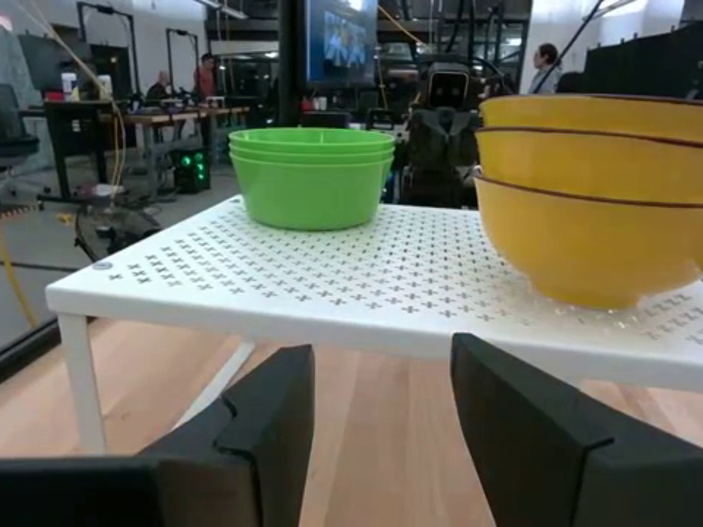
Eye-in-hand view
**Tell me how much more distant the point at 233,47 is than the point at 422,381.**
approximately 3.899 m

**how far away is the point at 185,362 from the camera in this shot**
approximately 0.458 m

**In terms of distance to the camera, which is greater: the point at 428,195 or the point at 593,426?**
the point at 428,195

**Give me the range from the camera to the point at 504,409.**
approximately 0.080 m

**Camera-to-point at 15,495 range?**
approximately 0.035 m

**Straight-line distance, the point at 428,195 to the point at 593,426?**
approximately 0.488 m

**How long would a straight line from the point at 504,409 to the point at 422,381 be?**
approximately 0.386 m

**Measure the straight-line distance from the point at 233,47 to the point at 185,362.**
approximately 4.520 m

